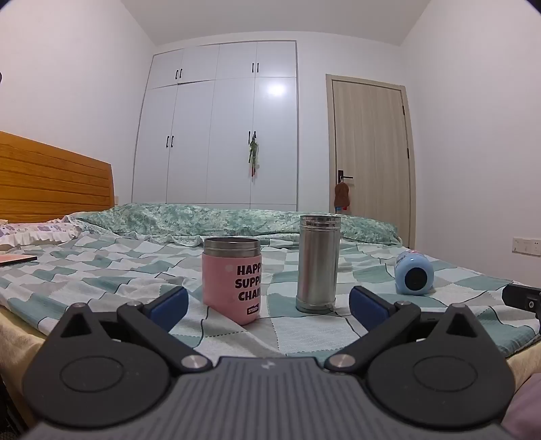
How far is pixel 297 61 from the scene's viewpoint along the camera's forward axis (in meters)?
2.35

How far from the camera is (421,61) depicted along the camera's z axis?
1.90 m

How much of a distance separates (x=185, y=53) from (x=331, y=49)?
1727mm

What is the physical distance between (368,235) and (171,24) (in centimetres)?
303.0

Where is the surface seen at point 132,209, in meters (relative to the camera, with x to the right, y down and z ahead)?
(-0.809, -0.092, 1.317)

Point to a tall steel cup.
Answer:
(318, 259)

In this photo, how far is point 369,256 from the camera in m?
0.83

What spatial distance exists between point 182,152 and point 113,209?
1.22 metres

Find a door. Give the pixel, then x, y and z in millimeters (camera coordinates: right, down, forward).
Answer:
(369, 149), at (992, -768, 2342)

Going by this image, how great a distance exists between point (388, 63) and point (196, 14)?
2.28 metres

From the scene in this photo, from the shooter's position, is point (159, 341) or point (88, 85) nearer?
point (159, 341)

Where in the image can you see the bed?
[112, 271]

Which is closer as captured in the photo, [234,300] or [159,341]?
[159,341]

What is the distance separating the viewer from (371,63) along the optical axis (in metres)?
2.32

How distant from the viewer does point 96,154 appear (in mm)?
1798

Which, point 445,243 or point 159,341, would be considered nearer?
point 159,341

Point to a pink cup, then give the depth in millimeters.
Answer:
(232, 279), 310 millimeters

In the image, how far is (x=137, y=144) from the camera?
7.995 feet

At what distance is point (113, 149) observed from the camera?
2053 mm

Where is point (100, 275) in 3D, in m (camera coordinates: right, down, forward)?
(-0.394, 0.116, 0.479)

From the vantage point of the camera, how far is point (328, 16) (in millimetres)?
2037

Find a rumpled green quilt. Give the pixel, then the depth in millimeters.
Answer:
[237,220], 1233 millimeters

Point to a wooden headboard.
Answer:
[51,176]
